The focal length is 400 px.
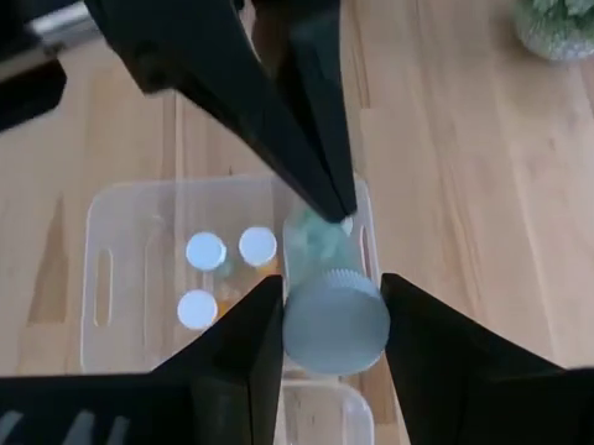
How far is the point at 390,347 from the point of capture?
92 millimetres

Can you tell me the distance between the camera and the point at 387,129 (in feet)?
1.223

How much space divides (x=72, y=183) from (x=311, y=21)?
1.063 ft

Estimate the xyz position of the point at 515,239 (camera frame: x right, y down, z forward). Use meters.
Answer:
(0.189, 0.014, 0.344)

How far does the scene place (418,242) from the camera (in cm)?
34.5

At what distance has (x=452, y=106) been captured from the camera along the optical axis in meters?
0.377

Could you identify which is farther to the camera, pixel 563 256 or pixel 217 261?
pixel 563 256

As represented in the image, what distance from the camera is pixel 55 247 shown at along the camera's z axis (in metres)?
0.348

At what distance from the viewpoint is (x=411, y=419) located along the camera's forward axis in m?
0.082

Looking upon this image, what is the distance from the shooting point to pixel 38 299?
1.105ft

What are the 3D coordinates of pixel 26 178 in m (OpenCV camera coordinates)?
(-0.247, -0.040, 0.365)

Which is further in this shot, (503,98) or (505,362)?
(503,98)

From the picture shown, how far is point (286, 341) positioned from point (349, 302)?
1.7cm

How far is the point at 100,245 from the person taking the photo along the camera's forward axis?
1.142ft

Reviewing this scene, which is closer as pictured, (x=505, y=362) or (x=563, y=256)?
(x=505, y=362)

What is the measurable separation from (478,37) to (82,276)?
43.3cm

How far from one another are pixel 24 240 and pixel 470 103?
42.5cm

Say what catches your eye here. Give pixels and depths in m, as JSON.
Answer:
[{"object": "pale bottle", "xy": [331, 308], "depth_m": 0.091}]
